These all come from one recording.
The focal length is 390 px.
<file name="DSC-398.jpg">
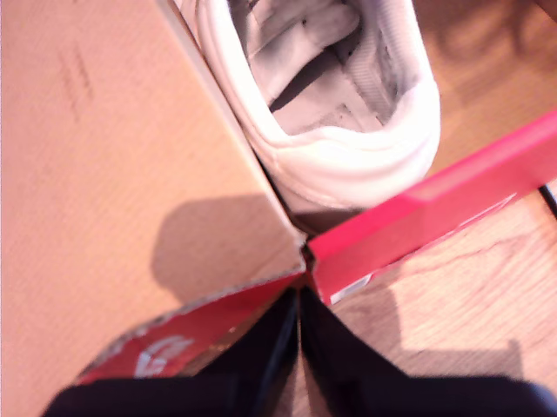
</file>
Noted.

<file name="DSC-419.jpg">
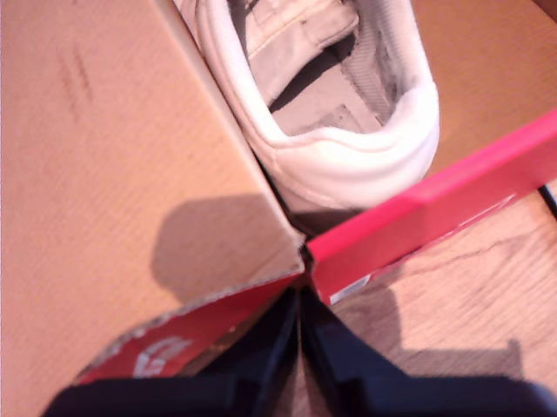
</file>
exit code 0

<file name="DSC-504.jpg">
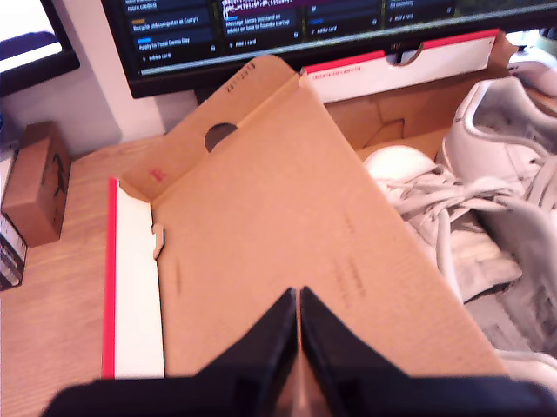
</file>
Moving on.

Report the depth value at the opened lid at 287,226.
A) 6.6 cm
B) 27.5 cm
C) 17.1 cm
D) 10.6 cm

B

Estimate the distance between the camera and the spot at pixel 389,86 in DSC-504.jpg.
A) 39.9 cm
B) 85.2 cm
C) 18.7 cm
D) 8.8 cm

A

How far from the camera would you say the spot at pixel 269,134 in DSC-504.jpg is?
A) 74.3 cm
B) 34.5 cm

B

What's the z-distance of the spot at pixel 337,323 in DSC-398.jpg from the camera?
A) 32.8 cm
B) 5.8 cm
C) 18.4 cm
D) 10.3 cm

D

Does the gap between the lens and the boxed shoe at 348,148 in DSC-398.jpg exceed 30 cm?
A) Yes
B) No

B

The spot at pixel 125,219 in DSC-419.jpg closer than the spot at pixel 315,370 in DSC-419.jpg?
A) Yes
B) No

B

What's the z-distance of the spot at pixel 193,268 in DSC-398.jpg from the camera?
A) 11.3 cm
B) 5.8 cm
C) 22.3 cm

A

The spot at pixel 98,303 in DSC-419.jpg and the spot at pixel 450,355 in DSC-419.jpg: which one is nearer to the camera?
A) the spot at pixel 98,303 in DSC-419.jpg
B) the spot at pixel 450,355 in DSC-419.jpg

A

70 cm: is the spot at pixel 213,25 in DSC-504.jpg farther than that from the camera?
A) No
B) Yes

A

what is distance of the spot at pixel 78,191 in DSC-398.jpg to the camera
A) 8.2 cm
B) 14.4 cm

B

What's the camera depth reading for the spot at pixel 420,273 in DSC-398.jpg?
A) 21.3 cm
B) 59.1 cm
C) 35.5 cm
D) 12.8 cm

A

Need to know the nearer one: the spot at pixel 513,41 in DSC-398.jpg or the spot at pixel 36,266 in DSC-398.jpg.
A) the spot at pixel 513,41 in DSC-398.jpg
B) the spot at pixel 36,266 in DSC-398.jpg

B

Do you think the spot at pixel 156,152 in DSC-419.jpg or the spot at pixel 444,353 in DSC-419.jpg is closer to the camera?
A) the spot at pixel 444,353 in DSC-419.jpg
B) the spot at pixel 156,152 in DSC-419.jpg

B

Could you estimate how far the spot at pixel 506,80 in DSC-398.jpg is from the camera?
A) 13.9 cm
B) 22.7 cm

B

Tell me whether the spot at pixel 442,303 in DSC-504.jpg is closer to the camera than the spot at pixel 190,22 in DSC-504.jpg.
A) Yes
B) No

A

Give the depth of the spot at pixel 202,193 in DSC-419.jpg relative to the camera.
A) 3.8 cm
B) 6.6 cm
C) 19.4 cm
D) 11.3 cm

D

